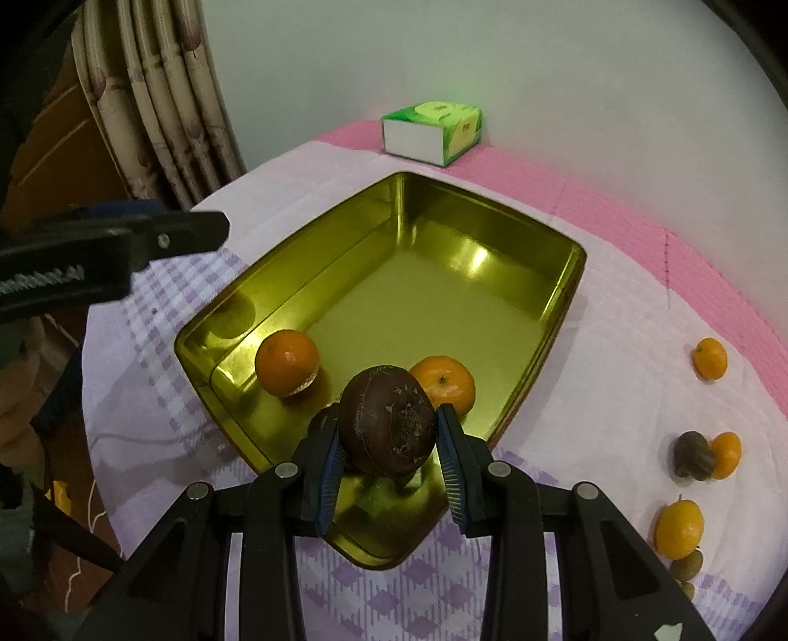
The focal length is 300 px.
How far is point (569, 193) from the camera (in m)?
0.310
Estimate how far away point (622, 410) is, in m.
0.161
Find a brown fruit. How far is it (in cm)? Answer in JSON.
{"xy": [388, 426], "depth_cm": 10.0}
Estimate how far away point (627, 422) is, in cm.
15.6
